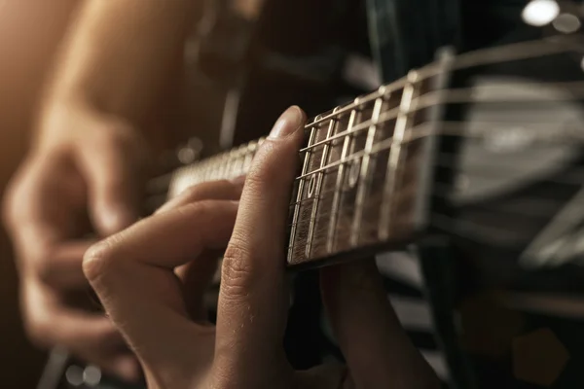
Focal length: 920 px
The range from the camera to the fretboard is 38.2 centimetres.
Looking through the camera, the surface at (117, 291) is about 47.1 centimetres away.
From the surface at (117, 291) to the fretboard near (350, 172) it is 15.6 centimetres.
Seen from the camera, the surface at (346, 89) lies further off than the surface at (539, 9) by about 8.7 centimetres.
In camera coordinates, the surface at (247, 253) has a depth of 41.3 centimetres.
